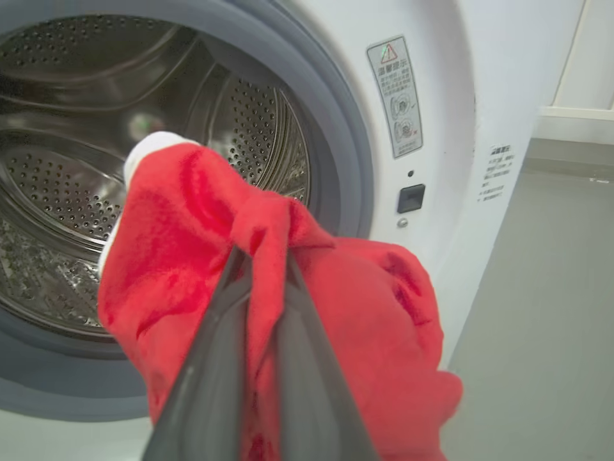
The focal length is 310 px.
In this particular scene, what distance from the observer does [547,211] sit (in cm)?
116.3

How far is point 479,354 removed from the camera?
2.330 ft

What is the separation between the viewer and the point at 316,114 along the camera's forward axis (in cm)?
20.1

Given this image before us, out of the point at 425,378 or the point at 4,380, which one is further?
the point at 4,380

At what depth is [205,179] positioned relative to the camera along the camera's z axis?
110mm

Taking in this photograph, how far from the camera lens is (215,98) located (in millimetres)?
531

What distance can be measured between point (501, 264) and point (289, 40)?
3.167 feet

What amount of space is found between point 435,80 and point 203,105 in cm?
41.9

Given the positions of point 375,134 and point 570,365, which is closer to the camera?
point 375,134

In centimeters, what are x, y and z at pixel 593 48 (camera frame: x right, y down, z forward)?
(140.1, -89.0, 163.0)

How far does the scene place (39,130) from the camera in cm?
43.4

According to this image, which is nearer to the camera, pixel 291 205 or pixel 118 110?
pixel 291 205

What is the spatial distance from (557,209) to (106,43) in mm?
1386

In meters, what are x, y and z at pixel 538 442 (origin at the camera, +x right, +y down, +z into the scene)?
(0.384, 0.353, 0.566)

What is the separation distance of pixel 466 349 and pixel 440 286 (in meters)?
0.483

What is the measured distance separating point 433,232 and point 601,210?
1.230m

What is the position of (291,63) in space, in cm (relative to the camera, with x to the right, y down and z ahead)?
(-0.9, -9.5, 17.7)

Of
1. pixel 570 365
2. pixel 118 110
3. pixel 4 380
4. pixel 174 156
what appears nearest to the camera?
pixel 174 156

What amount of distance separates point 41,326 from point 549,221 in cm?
133.4

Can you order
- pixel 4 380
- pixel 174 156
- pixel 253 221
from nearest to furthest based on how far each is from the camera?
1. pixel 253 221
2. pixel 174 156
3. pixel 4 380

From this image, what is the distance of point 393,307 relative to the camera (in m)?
0.117

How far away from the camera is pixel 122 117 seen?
472mm

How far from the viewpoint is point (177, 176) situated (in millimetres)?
107
